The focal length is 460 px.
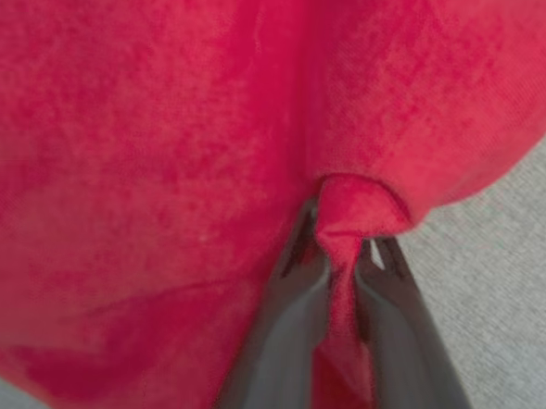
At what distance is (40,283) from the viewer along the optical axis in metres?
0.11

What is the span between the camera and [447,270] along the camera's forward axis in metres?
0.16

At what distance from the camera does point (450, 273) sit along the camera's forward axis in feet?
0.53

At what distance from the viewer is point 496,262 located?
164 mm

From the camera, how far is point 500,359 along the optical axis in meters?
0.17

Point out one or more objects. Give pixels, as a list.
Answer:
- red cloth [56, 67]

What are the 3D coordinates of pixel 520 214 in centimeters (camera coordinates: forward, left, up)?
(16.6, -9.5, -0.4)

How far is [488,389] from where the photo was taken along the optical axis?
16.7 centimetres

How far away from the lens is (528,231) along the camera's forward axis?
0.17 metres

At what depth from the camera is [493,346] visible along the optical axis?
0.546 feet
